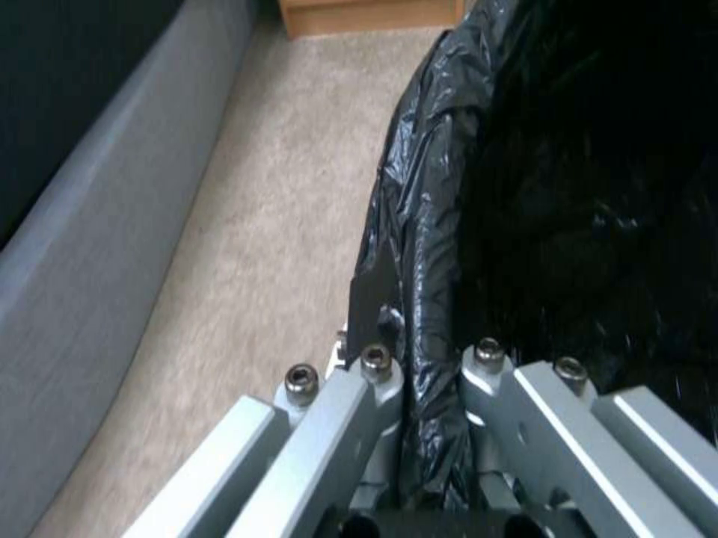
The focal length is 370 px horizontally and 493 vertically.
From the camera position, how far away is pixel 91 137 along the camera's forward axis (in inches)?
17.49

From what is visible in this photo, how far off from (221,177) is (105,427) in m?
0.351

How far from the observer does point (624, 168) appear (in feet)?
0.656

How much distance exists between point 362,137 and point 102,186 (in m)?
0.394

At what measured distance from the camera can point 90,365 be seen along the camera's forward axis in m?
0.449

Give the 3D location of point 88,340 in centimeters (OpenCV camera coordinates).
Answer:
(-33.2, 6.0, 44.1)

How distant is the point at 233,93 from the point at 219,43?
88mm

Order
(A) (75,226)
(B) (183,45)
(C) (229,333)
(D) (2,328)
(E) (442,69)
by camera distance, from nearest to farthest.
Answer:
(E) (442,69) → (D) (2,328) → (A) (75,226) → (C) (229,333) → (B) (183,45)

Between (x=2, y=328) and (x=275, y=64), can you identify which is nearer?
(x=2, y=328)

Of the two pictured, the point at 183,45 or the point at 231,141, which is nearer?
the point at 183,45

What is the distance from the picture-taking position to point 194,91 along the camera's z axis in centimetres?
62.5

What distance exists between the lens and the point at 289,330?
0.490 meters

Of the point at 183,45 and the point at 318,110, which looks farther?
the point at 318,110

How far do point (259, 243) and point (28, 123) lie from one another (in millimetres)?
287

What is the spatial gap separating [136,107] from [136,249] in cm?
14.6

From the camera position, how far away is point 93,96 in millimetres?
451

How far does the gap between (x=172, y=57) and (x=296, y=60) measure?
30.2cm

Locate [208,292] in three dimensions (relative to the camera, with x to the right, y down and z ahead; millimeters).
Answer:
(-227, 19, 547)

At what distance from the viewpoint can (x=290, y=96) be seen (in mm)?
742

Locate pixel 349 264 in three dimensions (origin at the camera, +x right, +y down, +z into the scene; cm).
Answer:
(-1.3, -1.1, 52.5)

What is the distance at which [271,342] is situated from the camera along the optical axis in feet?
1.598

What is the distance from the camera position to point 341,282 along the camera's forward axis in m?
0.513

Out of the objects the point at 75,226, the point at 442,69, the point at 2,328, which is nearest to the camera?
the point at 442,69
